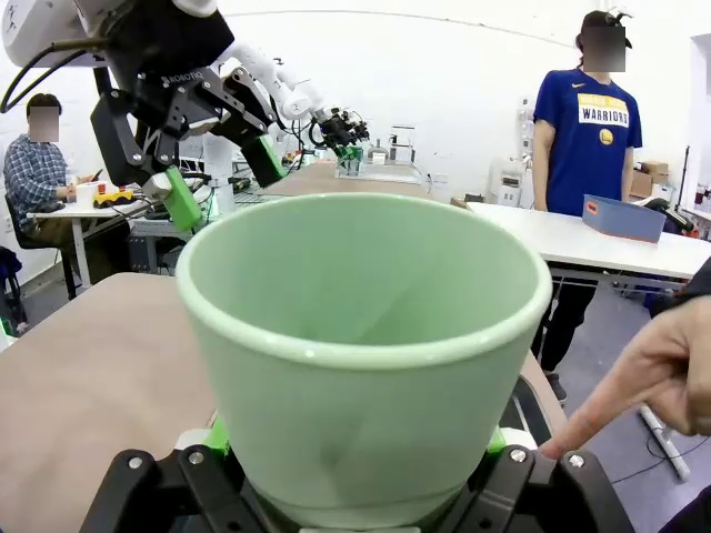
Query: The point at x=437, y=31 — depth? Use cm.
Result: 390.3
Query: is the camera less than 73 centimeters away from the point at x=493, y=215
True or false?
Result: False
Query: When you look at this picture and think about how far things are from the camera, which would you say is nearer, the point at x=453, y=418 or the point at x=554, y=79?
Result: point at x=453, y=418
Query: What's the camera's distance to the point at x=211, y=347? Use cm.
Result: 6.6
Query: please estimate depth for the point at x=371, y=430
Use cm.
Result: 6.2
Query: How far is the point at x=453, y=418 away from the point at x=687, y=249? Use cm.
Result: 147.2
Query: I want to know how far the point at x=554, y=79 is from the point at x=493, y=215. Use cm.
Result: 67.4
